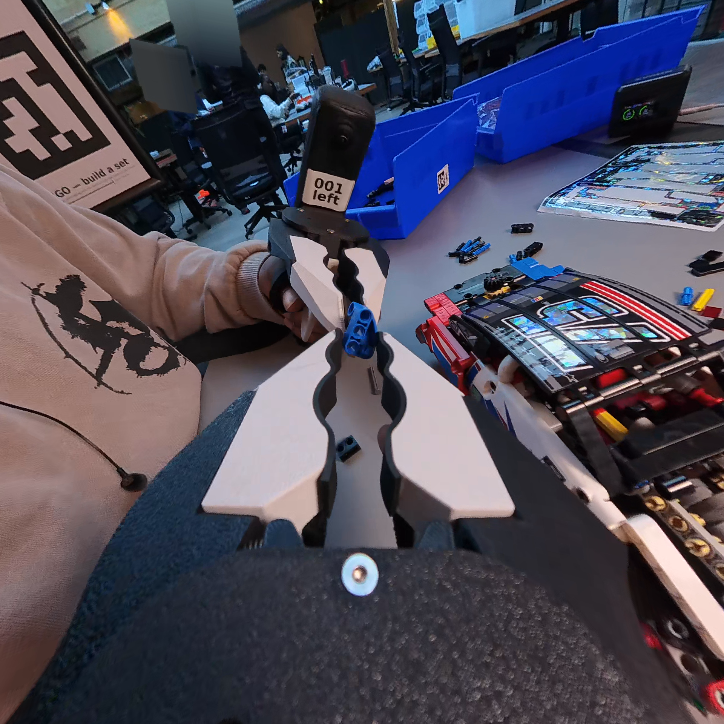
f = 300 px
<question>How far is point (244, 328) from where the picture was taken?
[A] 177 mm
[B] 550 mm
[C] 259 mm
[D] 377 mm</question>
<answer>D</answer>
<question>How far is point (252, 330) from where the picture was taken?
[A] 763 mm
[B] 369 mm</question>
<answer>B</answer>
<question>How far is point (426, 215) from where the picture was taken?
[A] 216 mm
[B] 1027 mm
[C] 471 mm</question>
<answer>C</answer>
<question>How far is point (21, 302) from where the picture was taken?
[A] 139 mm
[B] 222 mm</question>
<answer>B</answer>
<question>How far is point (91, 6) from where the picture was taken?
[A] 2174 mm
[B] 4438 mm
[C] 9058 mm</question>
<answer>B</answer>
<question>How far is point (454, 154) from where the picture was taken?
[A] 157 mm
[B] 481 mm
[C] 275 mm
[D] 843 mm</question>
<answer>B</answer>
